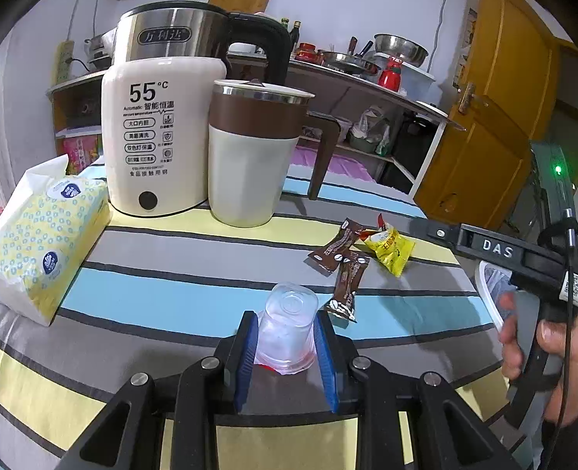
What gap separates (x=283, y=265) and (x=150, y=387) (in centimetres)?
15.9

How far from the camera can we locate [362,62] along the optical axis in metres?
0.697

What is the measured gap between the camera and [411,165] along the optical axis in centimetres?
103.7

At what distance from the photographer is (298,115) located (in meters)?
0.185

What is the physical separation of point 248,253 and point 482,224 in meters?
1.613

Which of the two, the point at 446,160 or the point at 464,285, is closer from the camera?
the point at 464,285

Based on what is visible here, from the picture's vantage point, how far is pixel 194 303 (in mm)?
158

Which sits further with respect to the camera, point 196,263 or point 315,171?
point 315,171

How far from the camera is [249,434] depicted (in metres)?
0.096

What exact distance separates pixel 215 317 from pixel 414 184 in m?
1.029

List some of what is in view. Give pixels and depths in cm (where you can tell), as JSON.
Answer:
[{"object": "tissue pack", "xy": [42, 236]}, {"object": "yellow packet", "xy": [391, 248], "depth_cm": 23.4}, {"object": "kettle", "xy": [158, 139], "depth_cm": 17.8}, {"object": "counter", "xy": [173, 255], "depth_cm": 18.8}, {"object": "cup", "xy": [288, 329], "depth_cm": 13.3}]

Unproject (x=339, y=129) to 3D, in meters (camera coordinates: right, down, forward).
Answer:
(0.047, -0.099, 0.205)

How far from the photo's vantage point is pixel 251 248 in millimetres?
217

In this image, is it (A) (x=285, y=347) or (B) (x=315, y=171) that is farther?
(B) (x=315, y=171)

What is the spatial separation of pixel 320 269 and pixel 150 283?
146 millimetres

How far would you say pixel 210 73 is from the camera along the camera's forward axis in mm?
170

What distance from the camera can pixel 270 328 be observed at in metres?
0.134

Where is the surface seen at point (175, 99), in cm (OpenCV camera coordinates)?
(-9.5, -11.7, 16.3)
